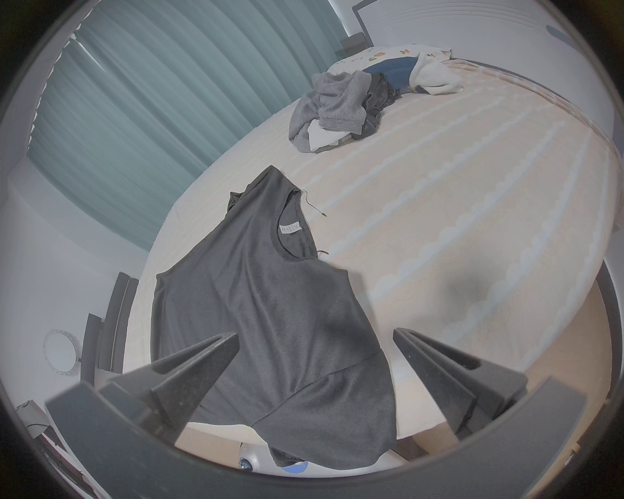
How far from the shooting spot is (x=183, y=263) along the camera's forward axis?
16.55 inches

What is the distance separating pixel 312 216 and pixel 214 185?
0.650 metres

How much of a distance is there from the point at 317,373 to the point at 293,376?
30 mm

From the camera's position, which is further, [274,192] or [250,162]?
[250,162]

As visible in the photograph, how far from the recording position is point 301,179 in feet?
1.060

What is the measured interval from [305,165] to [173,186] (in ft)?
5.856

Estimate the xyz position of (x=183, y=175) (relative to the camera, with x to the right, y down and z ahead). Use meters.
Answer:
(-1.248, -0.721, 1.317)

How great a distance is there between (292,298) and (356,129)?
31.9cm

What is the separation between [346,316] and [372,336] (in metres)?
0.030

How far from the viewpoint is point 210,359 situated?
0.197 feet

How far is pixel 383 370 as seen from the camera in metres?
0.116

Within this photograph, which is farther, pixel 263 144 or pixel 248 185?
pixel 263 144

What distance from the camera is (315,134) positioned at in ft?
1.068

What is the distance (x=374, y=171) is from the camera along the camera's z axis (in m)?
0.241

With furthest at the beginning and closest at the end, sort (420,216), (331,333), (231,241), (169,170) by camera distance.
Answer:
(169,170) > (231,241) > (420,216) > (331,333)

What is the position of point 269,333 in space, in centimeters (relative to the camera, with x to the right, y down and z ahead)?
(-5.0, 10.2, 18.9)

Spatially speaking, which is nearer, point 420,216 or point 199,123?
point 420,216

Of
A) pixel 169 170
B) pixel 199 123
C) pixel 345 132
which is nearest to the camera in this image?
pixel 345 132

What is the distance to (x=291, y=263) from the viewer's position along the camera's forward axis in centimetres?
22.5

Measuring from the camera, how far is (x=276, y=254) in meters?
0.248

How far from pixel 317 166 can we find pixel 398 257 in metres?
0.249

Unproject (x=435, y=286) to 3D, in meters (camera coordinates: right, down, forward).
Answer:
(0.118, 0.035, 0.136)

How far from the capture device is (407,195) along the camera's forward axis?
0.194 m
